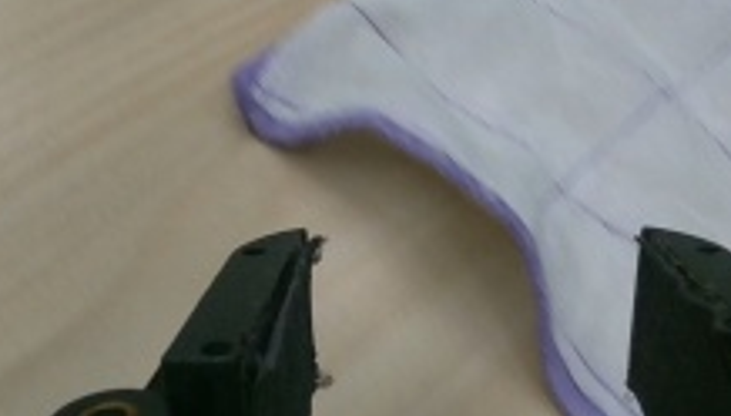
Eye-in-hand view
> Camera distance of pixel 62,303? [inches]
6in
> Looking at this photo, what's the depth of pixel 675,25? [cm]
21cm
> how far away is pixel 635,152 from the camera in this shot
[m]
0.19m
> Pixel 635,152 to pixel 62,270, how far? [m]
0.14m
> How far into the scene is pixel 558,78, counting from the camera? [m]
0.20m
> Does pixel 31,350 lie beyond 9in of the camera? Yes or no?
no
